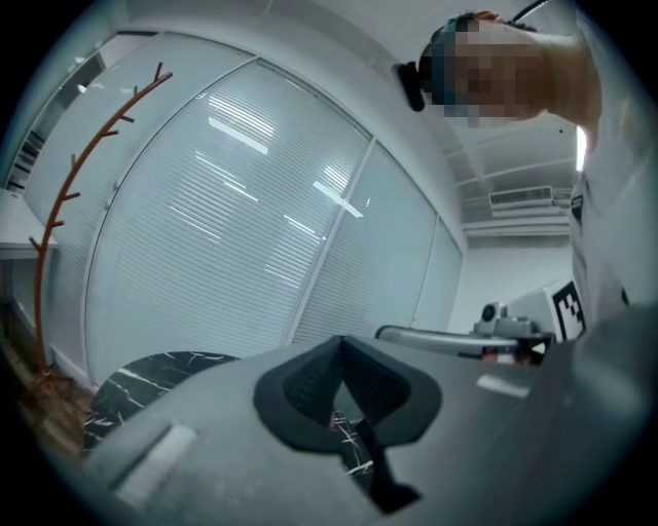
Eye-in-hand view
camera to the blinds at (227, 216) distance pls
25 in.
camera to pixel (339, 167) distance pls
36 in.
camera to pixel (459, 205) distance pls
79 in.
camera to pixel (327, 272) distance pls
36 in.
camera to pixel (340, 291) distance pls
38 in.
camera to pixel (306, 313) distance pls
33 in.
